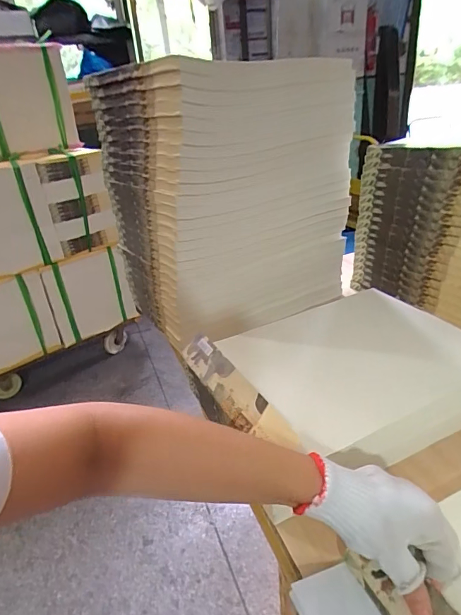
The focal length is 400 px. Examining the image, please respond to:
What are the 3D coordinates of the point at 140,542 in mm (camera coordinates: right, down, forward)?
(-283, 735, 1260)

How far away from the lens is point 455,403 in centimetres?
46.9

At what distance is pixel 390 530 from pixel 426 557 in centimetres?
4.6

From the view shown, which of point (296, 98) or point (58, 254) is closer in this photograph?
point (296, 98)

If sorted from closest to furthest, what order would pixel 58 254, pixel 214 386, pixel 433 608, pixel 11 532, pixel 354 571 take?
pixel 433 608 → pixel 354 571 → pixel 214 386 → pixel 11 532 → pixel 58 254

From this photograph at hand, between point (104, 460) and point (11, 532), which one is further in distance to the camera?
point (11, 532)

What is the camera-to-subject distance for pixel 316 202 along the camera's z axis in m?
0.731

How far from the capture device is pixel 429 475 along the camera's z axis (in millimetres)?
451

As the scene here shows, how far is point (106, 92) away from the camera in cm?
63.3

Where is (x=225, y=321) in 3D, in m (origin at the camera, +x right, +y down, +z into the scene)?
(-0.009, 0.026, 0.714)

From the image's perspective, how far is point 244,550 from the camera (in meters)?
1.219

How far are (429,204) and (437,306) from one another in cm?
17.6

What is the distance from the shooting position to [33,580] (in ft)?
3.880

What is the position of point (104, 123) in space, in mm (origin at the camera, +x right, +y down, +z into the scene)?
(-205, -301, 670)

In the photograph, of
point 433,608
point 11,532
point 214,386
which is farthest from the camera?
point 11,532

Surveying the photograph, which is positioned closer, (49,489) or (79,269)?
(49,489)

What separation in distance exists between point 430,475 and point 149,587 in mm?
1038

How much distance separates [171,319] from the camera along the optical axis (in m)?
0.689

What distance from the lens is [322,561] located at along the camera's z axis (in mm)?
376

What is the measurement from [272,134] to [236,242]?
172mm

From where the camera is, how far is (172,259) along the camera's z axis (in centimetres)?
63.2

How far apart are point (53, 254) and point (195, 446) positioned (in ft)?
5.140

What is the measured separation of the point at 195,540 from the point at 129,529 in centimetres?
22.5
